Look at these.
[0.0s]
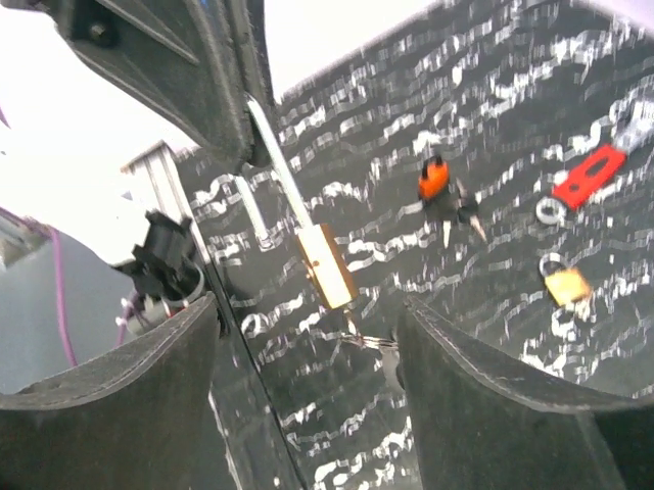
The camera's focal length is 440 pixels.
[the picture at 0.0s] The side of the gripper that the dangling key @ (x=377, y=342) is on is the right.
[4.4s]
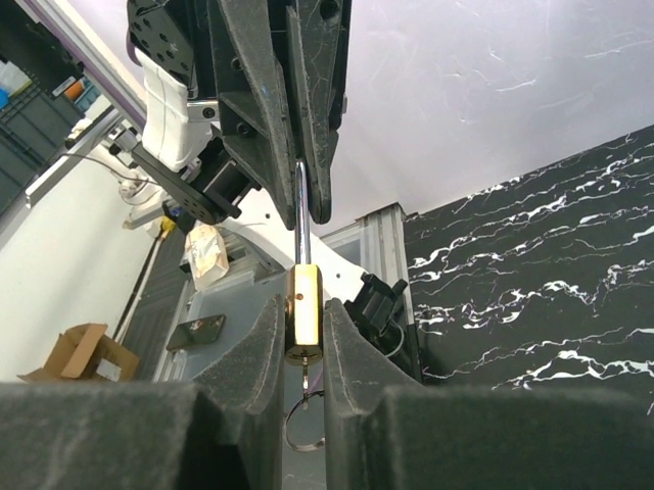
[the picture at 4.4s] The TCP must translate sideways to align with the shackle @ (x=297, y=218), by 3 millimetres left.
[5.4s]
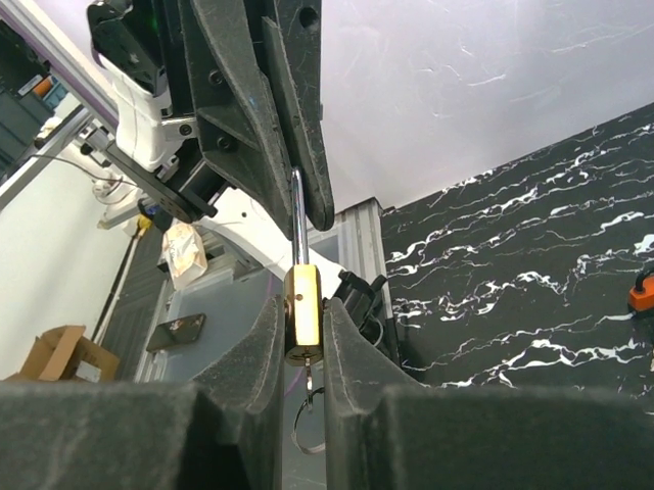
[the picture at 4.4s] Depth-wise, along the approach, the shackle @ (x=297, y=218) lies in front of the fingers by 30 millimetres.
